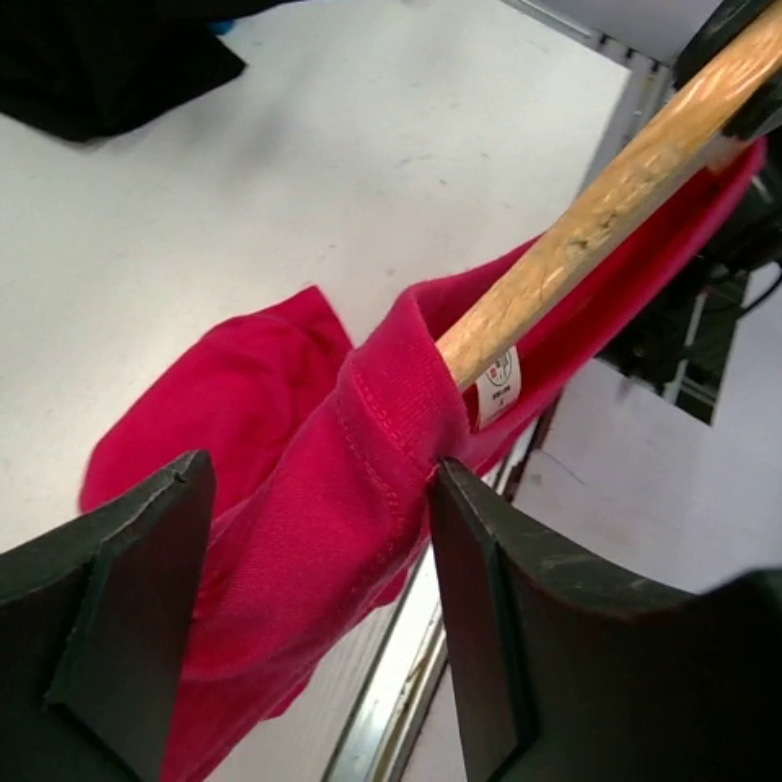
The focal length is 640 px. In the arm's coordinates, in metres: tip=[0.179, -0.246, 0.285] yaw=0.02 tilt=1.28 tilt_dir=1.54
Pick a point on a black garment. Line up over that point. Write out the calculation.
Black garment: pixel (82, 69)
Going straight down, the gripper lands at: (319, 468)
Offset right in the picture ≈ -0.144 m
Offset up in the picture ≈ 0.337 m
Picture right, in the arm's axes = (cos(yaw), sin(yaw)) = (cos(0.02), sin(0.02)) = (1.000, 0.020)
Picture up, in the arm's axes = (-sin(yaw), cos(yaw)) = (-0.020, 1.000)
Move = offset right × picture right + offset up × picture up = -0.144 × (1.000, 0.020) + 0.337 × (-0.020, 1.000) = (-0.151, 0.334) m
Target = tip + move = (0.179, -0.246) + (-0.151, 0.334) = (0.028, 0.088) m
Distance to move = √((-0.151)² + 0.334²) = 0.367 m
Already lined up (within 0.02 m)? 0.367 ≥ 0.02, so no
